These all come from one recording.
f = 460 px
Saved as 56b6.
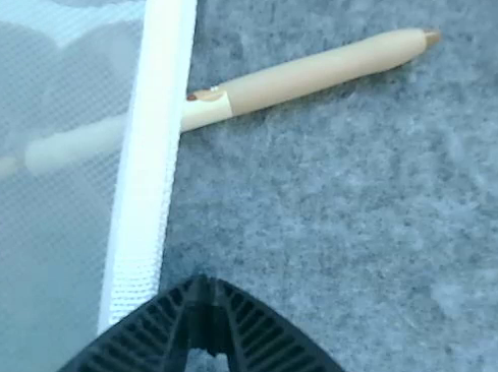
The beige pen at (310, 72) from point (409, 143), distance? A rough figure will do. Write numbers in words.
Four centimetres.
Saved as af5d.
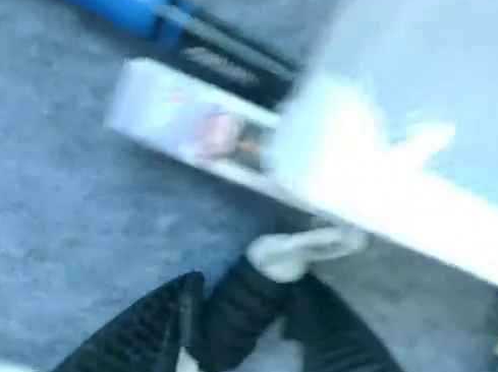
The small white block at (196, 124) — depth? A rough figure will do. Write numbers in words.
Nine centimetres.
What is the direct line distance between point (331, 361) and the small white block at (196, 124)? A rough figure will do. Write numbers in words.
Five centimetres.
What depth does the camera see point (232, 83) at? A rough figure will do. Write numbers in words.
Ten centimetres.
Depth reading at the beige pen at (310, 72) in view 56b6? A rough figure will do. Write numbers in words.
Fourteen centimetres.
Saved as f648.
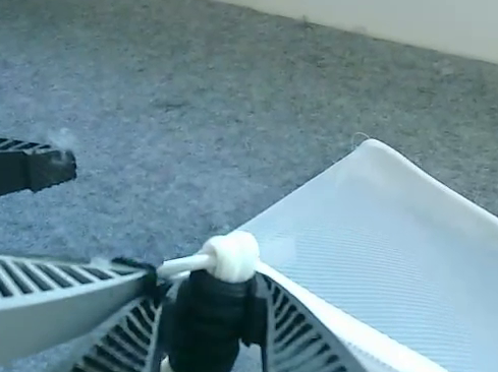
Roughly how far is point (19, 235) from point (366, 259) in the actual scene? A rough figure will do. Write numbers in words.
Twenty-four centimetres.
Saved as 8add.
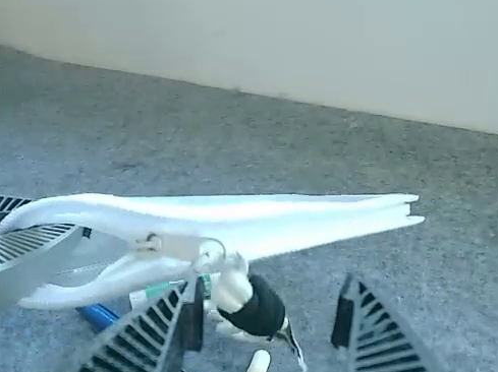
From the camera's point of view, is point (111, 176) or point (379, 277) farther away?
Point (111, 176).
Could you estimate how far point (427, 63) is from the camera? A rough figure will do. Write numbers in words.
Forty-nine centimetres.
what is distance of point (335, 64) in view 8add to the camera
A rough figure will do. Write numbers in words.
Fifty-three centimetres.
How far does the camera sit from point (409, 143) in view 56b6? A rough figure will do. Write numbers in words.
Fourteen centimetres.
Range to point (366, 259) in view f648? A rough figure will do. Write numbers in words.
Twenty-nine centimetres.
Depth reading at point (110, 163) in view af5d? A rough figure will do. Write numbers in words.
Eleven centimetres.
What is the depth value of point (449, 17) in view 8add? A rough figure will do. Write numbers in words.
Forty-five centimetres.
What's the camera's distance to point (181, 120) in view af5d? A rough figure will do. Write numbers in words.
Nine centimetres.
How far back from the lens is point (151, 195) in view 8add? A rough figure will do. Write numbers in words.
Forty-four centimetres.
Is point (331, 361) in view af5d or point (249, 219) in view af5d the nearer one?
Point (331, 361) in view af5d.
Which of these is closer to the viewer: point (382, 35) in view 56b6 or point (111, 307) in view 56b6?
Point (111, 307) in view 56b6.
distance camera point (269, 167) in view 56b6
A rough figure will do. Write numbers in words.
Fourteen centimetres.
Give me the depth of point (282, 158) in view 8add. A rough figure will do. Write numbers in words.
Forty-eight centimetres.
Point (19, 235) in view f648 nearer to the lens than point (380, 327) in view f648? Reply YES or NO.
NO.
